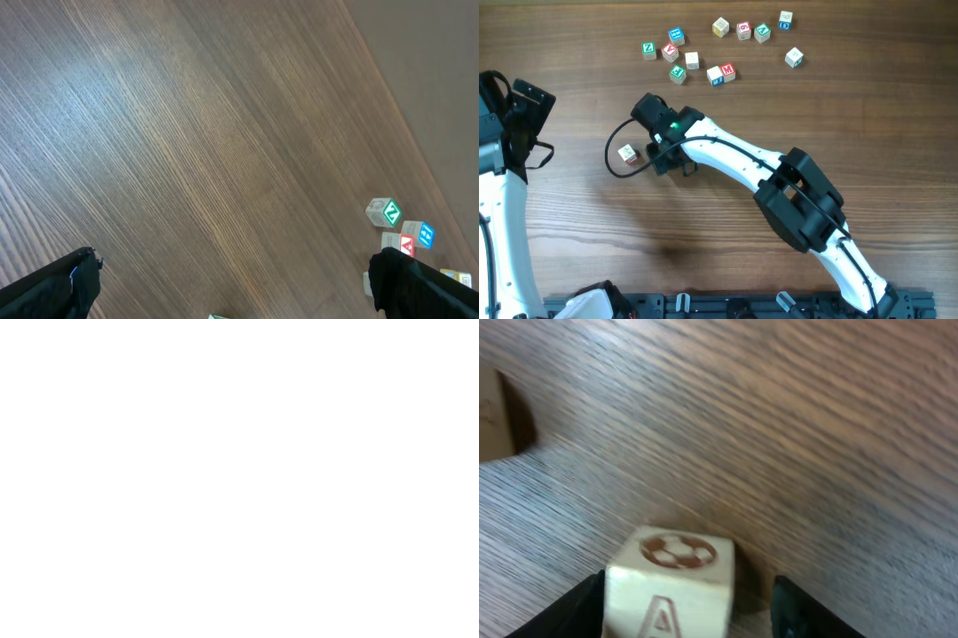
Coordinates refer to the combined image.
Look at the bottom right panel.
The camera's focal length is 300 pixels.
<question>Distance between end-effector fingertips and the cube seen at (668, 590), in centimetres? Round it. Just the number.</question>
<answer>3</answer>
